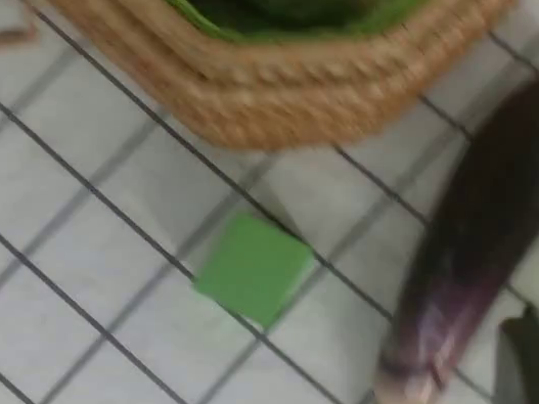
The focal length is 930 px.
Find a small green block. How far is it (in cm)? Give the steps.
Location: (248, 276)
Endpoints: (229, 309), (277, 228)
Size in the image = √((277 − 229)² + (309 − 228)²) = 94 px
Actual size ≈ 3.5 cm
Depth = focal length × actual size / size in the image = 930 × 3.5 / 94 = 34.6 cm
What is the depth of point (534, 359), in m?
0.098
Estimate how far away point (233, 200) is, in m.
0.380
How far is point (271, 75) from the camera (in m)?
0.266
